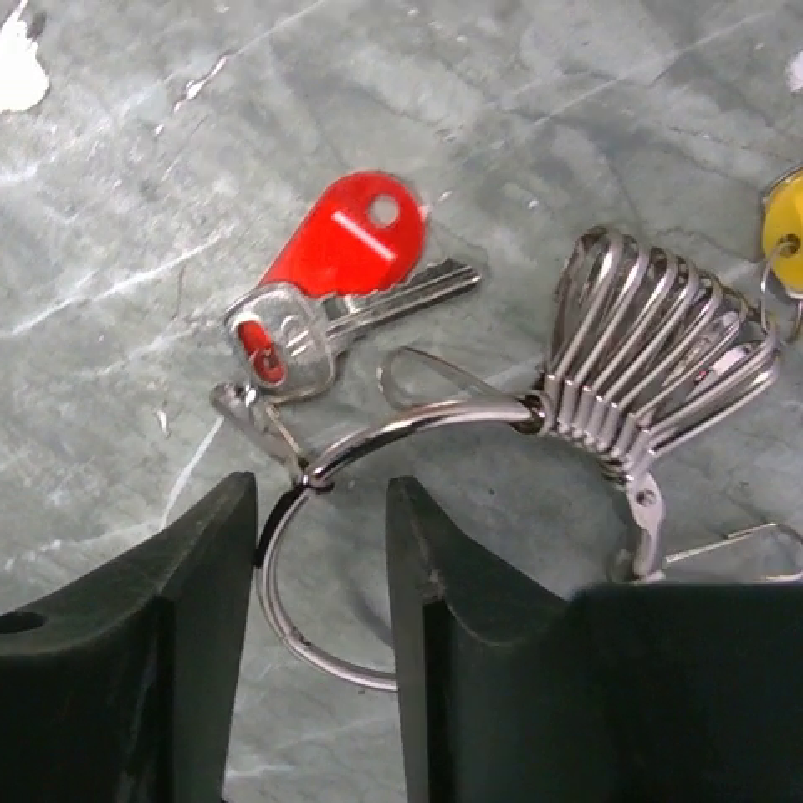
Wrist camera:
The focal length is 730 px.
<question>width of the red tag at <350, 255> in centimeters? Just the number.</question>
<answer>2.2</answer>
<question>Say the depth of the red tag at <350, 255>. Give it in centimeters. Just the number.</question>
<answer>14.3</answer>
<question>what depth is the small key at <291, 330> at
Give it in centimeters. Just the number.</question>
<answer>15.2</answer>
